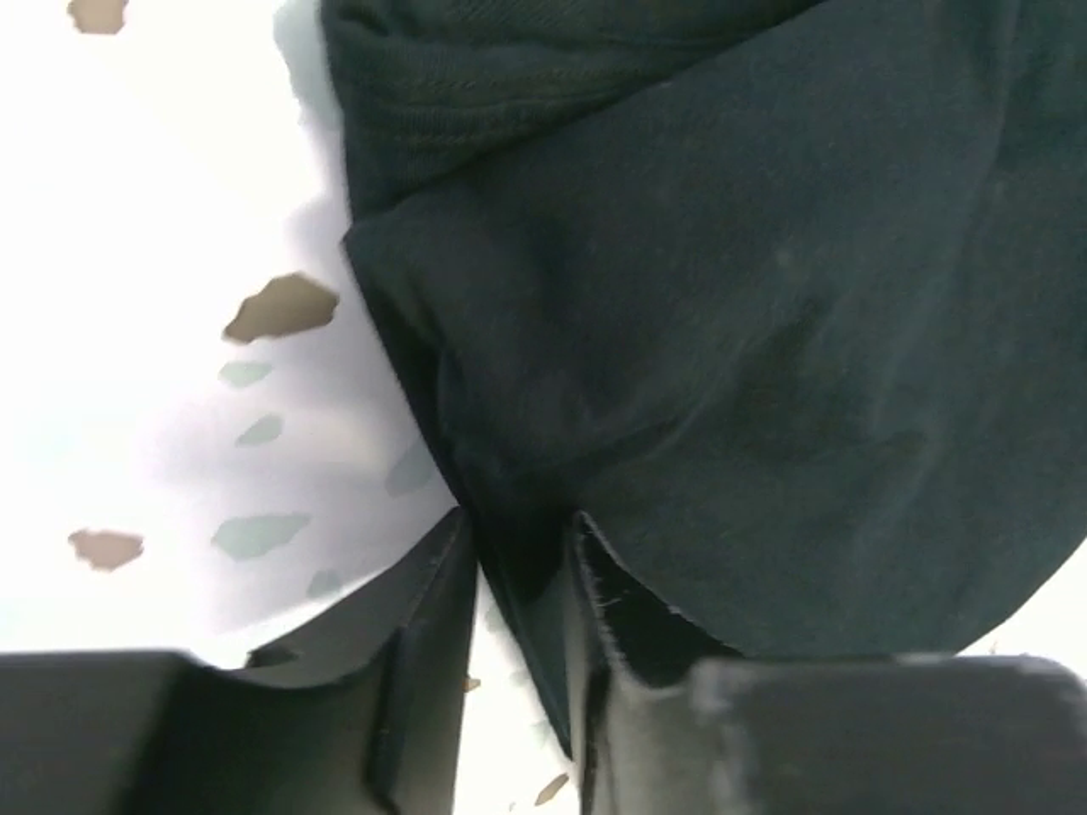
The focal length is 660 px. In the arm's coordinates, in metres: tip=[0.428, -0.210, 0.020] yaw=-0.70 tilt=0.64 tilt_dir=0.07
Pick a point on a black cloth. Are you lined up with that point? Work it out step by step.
Black cloth: at (722, 275)
Where the gripper would land if lowered straight down: (518, 522)
Gap right in the picture: about 0.037 m
Gap up in the picture: about 0.055 m
Picture right, in the arm's axes = (cos(yaw), sin(yaw)) = (cos(-0.70), sin(-0.70)) = (0.765, -0.644)
Picture up, in the arm's axes = (-sin(yaw), cos(yaw)) = (0.644, 0.765)
Move = gap right * picture right + gap up * picture up = 0.037 * (0.765, -0.644) + 0.055 * (0.644, 0.765) = (0.064, 0.018) m
New position = tip + move = (0.428, -0.210) + (0.064, 0.018) = (0.492, -0.192) m
Length of the move = sqrt(0.064^2 + 0.018^2) = 0.066 m
Lined up (within 0.02 m)? 0.066 >= 0.02, so no
